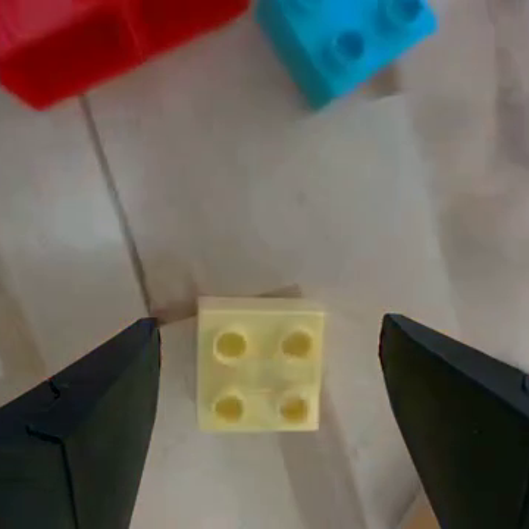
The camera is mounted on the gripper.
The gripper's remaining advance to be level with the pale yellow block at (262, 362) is 0.4 inches.
